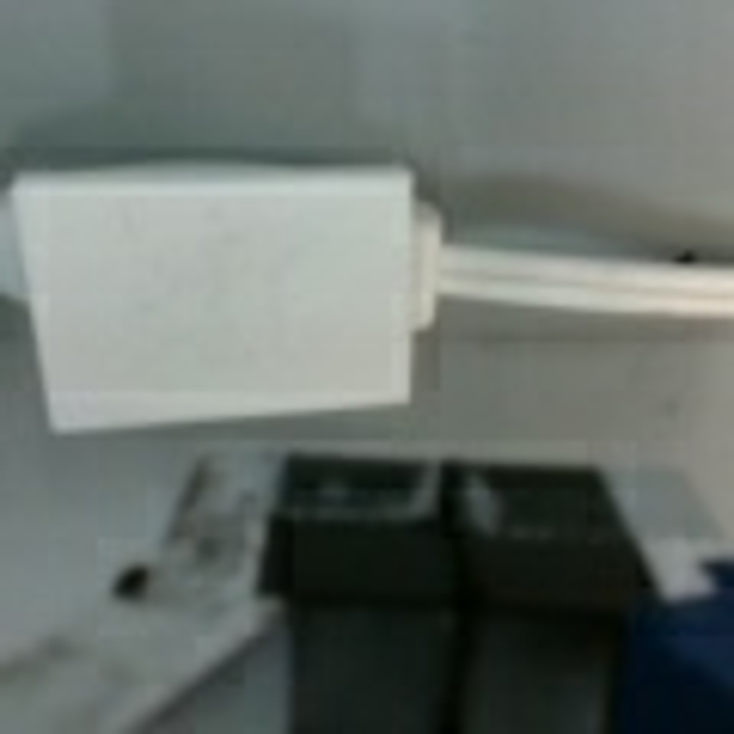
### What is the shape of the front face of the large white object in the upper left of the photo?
Its front face is roughly rectangular, with a slanted left edge.

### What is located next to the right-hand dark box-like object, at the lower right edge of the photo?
A dark blue object is next to it, at the lower right edge of the photo.

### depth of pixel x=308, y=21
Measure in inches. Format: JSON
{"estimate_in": 4.7}

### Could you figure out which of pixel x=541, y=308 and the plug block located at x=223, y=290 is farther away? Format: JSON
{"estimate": "pixel x=541, y=308"}

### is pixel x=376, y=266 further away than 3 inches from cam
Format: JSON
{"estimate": true}

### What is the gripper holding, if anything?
Nothing that can be clearly seen.

